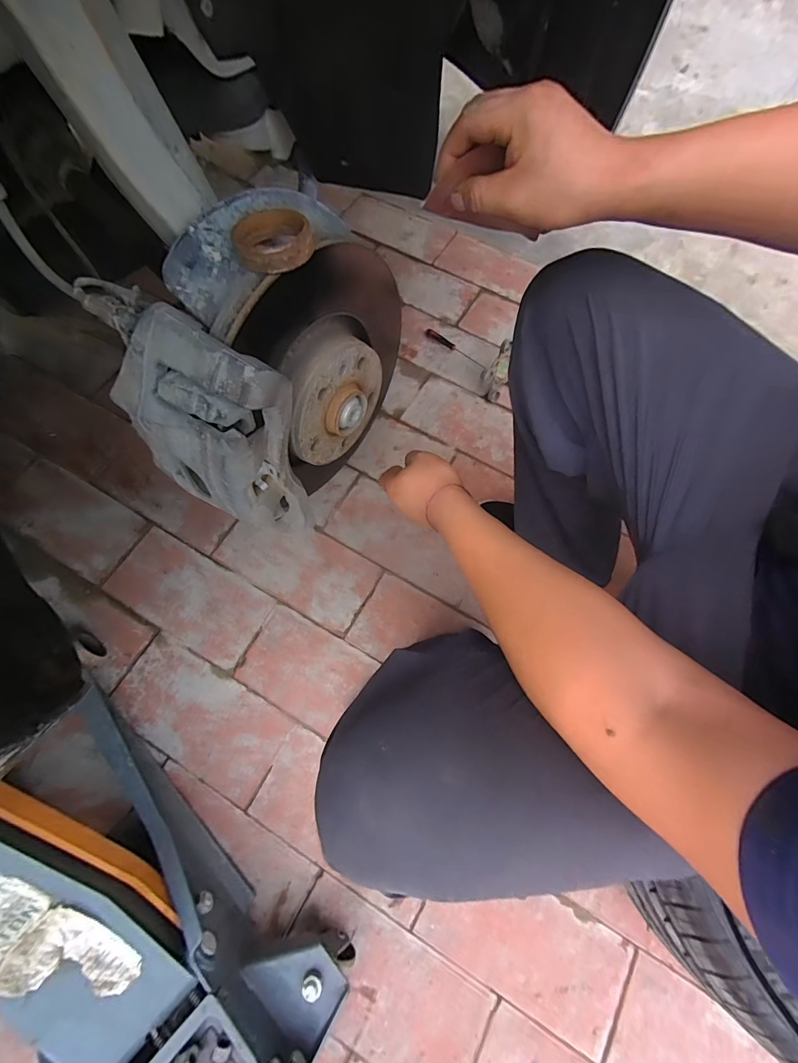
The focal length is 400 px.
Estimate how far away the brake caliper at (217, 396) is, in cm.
41.8
